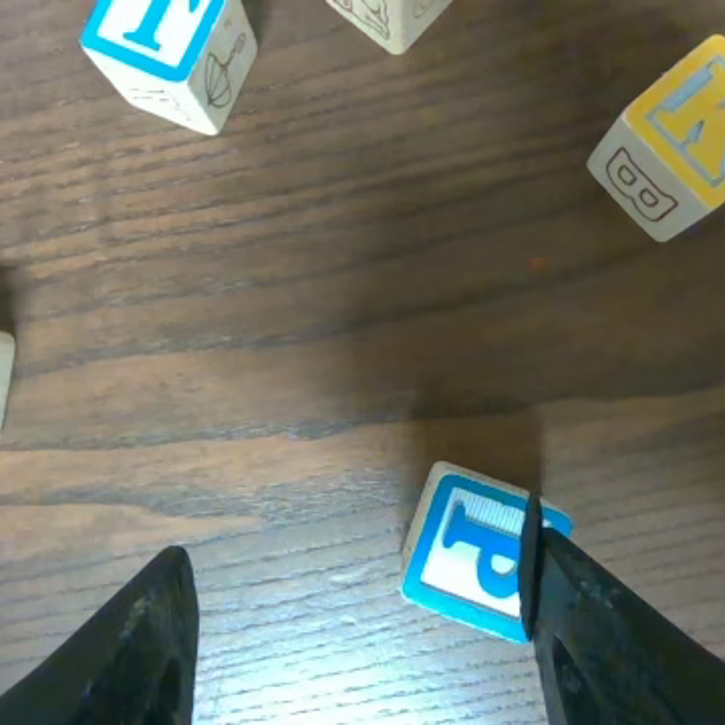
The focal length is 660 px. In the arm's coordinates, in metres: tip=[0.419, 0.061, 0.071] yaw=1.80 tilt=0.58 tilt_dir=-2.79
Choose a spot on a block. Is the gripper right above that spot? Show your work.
Block: pixel (711, 123)
Where the gripper would land: (370, 534)
Offset right in the image: about 0.077 m
Offset up in the image: about 0.094 m
Image right, in the arm's axes = (cos(yaw), sin(yaw)) = (cos(1.80), sin(1.80)) = (-0.227, 0.974)
Image up, in the arm's axes = (-sin(yaw), cos(yaw)) = (-0.974, -0.227)
Move = offset right * image right + offset up * image up = 0.077 * (-0.227, 0.974) + 0.094 * (-0.974, -0.227) = (-0.109, 0.054) m
Goal = tip + move = (0.419, 0.061) + (-0.109, 0.054) = (0.310, 0.115) m
Distance to move = sqrt((-0.109)^2 + 0.054^2) = 0.122 m
Lined up (within 0.02 m)? 0.122 >= 0.02, so no
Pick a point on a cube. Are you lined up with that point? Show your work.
Cube: pixel (466, 526)
Where the gripper would land: (370, 534)
Offset right in the image: about 0.022 m
Offset up in the image: about 0.006 m
Image right, in the arm's axes = (cos(yaw), sin(yaw)) = (cos(1.80), sin(1.80)) = (-0.227, 0.974)
Image up, in the arm's axes = (-sin(yaw), cos(yaw)) = (-0.974, -0.227)
Move = offset right * image right + offset up * image up = 0.022 * (-0.227, 0.974) + 0.006 * (-0.974, -0.227) = (-0.011, 0.020) m
Goal = tip + move = (0.419, 0.061) + (-0.011, 0.020) = (0.408, 0.081) m
Distance to move = sqrt((-0.011)^2 + 0.020^2) = 0.023 m
Lined up (within 0.02 m)? 0.023 >= 0.02, so no
